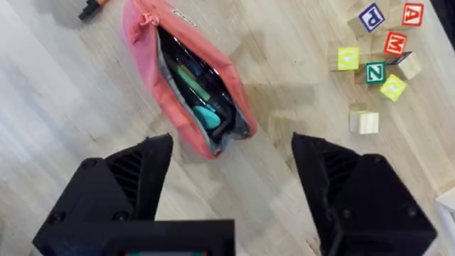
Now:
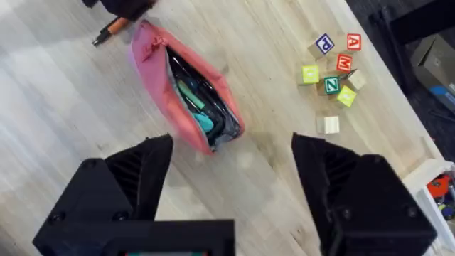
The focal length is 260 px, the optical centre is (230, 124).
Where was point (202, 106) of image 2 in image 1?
[207, 98]
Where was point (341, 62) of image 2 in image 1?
[391, 42]
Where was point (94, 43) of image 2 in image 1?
[81, 17]
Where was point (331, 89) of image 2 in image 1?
[373, 79]
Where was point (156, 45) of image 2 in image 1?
[144, 25]
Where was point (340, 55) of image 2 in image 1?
[390, 33]
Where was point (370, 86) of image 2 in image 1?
[427, 74]
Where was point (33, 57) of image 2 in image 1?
[13, 34]
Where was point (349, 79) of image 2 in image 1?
[399, 65]
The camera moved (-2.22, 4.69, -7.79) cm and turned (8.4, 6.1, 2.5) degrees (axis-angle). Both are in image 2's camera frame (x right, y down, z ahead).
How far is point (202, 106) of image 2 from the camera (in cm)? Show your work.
Same point in image 1: (207, 98)
Lens distortion: small
Corrected for the turn = (207, 98) rotated by (-8.4, -6.1, -2.5) degrees = (179, 138)
Parallax in y = 138 - 106 = 32 px
Pixels from centre = 138 - 124 = 14 px
Depth = (focal length * move down - pixels from centre * move ahead) / parallax = (260 * 4.69 - 14 * (-7.79)) / 32 = (1219.4 - (-109.06)) / 32 = 1328.46 / 32 = 41.5 cm
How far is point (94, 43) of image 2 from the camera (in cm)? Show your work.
Same point in image 1: (81, 17)
Lens distortion: small
Corrected for the turn = (81, 17) rotated by (-8.4, -6.1, -2.5) degrees = (46, 61)
Parallax in x = 46 - 94 = -48 px
Pixels from centre = 46 - 230 = -184 px
Depth = (focal length * move right - pixels from centre * move ahead) / parallax = (260 * (-2.22) - (-184) * (-7.79)) / (-48) = (-577.2 - 1433.36) / (-48) = -2010.56 / (-48) = 41.9 cm
